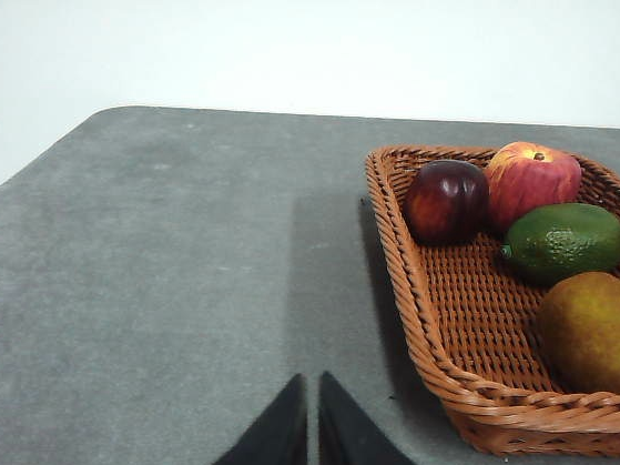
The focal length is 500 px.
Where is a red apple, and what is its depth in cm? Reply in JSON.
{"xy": [532, 181], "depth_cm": 36.4}
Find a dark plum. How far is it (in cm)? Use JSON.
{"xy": [446, 201], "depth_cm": 36.4}
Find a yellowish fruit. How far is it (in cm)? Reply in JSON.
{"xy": [602, 333], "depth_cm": 24.8}
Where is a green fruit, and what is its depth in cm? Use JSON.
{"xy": [565, 239], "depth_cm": 32.5}
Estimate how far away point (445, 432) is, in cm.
25.4
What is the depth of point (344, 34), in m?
0.650
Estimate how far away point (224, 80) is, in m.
0.679
